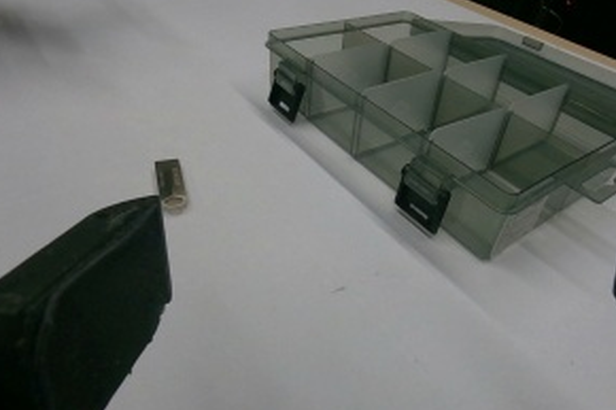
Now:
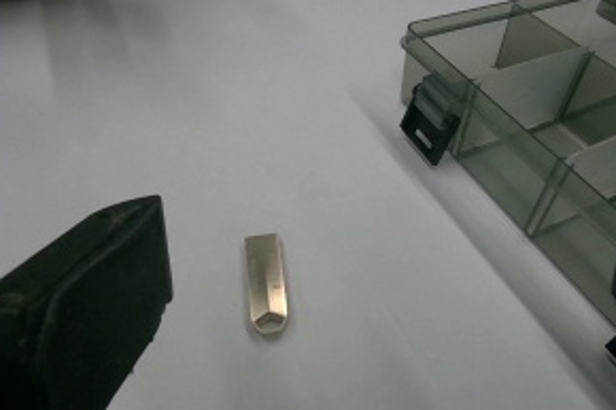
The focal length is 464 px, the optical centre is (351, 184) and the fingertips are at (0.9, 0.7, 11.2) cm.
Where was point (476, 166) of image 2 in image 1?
[323, 123]
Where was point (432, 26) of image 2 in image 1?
[289, 34]
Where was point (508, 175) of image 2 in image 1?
[343, 124]
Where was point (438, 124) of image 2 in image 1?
[291, 91]
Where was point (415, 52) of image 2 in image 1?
[276, 49]
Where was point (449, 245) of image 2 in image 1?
[301, 165]
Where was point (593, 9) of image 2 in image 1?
[407, 31]
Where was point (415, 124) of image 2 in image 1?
[278, 97]
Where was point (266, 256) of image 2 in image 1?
[171, 170]
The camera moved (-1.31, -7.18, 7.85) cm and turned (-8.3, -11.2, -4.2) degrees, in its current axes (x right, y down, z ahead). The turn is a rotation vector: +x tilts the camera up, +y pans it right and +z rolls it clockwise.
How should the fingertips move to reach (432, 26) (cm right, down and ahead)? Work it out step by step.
In image 1: (289, 34)
Lens distortion: small
With the camera's turn undone = (289, 34) rotated by (8.3, 11.2, 4.2) degrees = (394, -45)
Parallax in y = -45 - 26 = -71 px
Pixels from centre = -45 - 184 = -229 px
Depth = (focal length × move down - pixels from centre × move ahead) / parallax = (464 × (-7.18) - (-229) × 7.85) / (-71) = (-3331.52 - (-1797.65)) / (-71) = -1533.87 / (-71) = 21.6 cm
Right of the camera = (x - centre x) × depth / focal length = (432 - 351) × 21.6 / 464 = 3.8 cm
Down from the camera = (y - centre y) × depth / focal length = (26 - 184) × 21.6 / 464 = -7.4 cm
From the fingertips = (right, down, depth) - fingertips = (3.8, -7.4, 21.6) - (0.9, 0.7, 11.2) = (2.9, -8.1, 10.4) cm
Would the fingertips close on that exact spot? no
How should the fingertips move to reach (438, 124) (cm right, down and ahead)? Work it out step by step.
In image 1: (291, 91)
Lens distortion: small
With the camera's turn undone = (291, 91) rotated by (8.3, 11.2, 4.2) degrees = (391, 18)
Parallax in y = 18 - 124 = -106 px
Pixels from centre = 18 - 184 = -166 px
Depth = (focal length × move down - pixels from centre × move ahead) / parallax = (464 × (-7.18) - (-166) × 7.85) / (-106) = (-3331.52 - (-1303.1)) / (-106) = -2028.42 / (-106) = 19.1 cm
Right of the camera = (x - centre x) × depth / focal length = (438 - 351) × 19.1 / 464 = 3.6 cm
Down from the camera = (y - centre y) × depth / focal length = (124 - 184) × 19.1 / 464 = -2.5 cm
From the fingertips = (right, down, depth) - fingertips = (3.6, -2.5, 19.1) - (0.9, 0.7, 11.2) = (2.7, -3.2, 7.9) cm
Would the fingertips close on that exact spot? no
